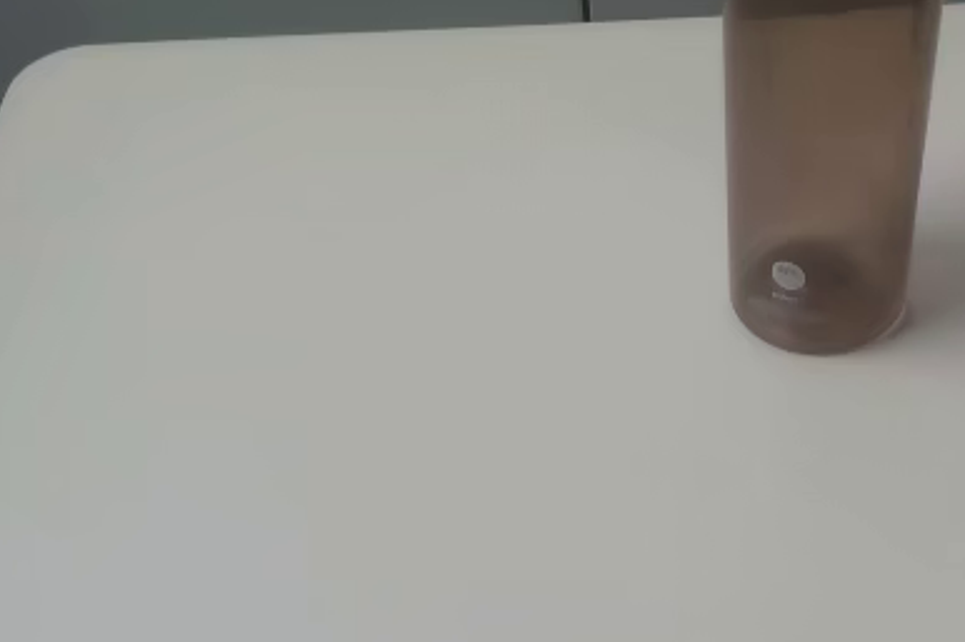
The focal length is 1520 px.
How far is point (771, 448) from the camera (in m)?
0.473
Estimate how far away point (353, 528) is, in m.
0.458
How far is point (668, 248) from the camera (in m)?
0.535
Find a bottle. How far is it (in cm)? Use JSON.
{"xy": [833, 151], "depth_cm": 43.8}
